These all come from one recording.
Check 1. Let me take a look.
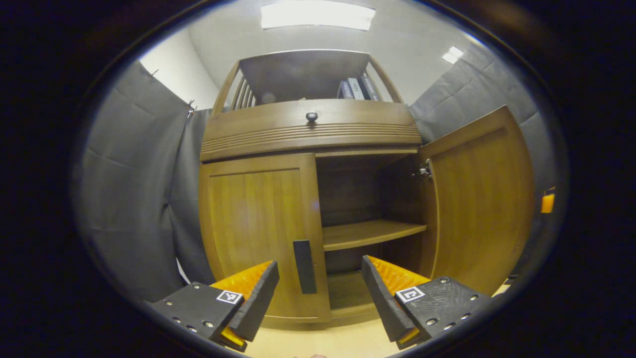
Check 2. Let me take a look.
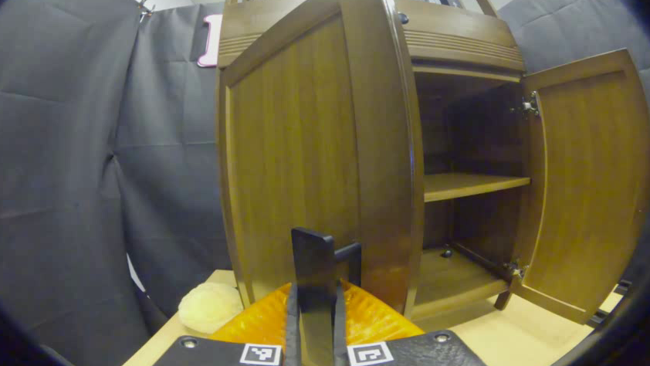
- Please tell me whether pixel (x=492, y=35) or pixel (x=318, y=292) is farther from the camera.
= pixel (x=492, y=35)
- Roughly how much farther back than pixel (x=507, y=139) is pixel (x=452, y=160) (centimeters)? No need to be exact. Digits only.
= 25
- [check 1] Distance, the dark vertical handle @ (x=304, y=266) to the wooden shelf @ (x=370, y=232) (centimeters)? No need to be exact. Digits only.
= 19
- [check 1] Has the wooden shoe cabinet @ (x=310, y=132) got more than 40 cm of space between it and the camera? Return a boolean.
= false
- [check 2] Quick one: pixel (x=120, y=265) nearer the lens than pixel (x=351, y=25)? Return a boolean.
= false
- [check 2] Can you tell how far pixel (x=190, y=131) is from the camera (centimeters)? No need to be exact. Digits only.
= 78
